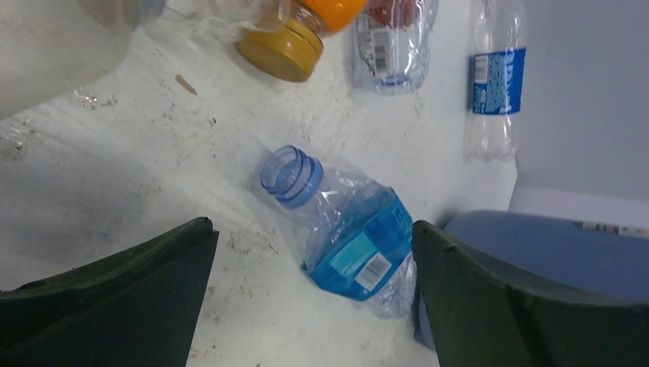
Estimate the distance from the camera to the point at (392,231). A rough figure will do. roughly 0.26 meters
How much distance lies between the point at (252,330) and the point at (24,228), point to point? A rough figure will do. roughly 0.14 meters
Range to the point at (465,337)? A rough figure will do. roughly 0.09 meters
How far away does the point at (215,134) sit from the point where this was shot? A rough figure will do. roughly 0.17 meters
